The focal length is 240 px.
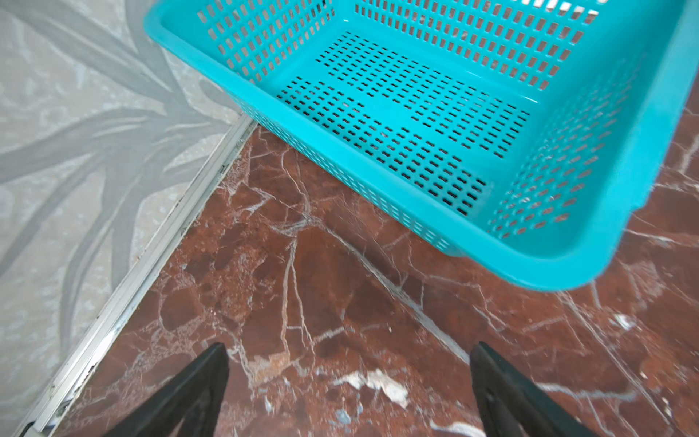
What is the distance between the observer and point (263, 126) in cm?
28.1

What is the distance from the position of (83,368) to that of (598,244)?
0.393m

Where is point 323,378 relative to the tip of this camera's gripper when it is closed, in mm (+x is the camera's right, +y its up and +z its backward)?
(-18, -63, -92)

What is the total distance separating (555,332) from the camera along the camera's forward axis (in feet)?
0.607

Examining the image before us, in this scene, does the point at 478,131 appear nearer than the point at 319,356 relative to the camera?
No

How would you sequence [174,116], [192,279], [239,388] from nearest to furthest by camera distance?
[239,388] < [192,279] < [174,116]

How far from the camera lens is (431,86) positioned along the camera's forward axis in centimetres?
28.4

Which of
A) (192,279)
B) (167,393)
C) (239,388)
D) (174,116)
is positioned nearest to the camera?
(167,393)

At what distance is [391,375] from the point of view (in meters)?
0.183

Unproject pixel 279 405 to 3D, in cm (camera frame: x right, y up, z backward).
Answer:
(-5.1, -13.0, -18.2)

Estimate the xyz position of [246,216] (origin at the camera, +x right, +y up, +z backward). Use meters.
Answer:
(-0.101, 0.001, -0.244)

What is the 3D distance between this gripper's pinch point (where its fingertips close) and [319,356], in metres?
0.112

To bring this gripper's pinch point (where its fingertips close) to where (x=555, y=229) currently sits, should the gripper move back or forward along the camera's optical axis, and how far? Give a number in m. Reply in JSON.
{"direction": "forward", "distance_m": 0.034}

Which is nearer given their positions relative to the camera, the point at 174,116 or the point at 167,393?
the point at 167,393

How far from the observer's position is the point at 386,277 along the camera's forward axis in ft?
0.691

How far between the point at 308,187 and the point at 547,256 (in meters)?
0.197

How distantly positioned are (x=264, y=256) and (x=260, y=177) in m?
0.082

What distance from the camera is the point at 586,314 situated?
0.188 m

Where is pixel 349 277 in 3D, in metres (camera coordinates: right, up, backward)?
(0.001, -0.048, -0.213)

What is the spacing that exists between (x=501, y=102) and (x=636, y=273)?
0.187m

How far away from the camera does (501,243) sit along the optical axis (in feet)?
0.356

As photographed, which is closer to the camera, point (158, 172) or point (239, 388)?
point (239, 388)

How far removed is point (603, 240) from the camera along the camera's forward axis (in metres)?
0.107

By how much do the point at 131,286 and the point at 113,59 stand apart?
19.7 centimetres

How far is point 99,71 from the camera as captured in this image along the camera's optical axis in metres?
0.211

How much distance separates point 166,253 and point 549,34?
413mm

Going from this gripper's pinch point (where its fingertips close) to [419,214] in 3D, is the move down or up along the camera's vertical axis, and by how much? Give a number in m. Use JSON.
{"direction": "up", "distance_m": 0.052}
